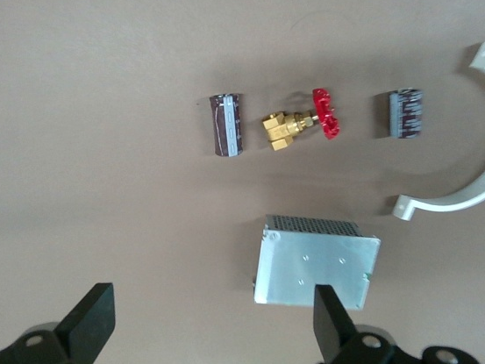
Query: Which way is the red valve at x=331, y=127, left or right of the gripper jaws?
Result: Right
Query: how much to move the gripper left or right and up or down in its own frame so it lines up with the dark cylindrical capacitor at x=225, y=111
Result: Right: 0.1 cm, up: 10.9 cm
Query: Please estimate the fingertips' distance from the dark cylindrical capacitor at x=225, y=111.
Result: 21.4 cm
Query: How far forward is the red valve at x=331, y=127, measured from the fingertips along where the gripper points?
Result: 18.4 cm
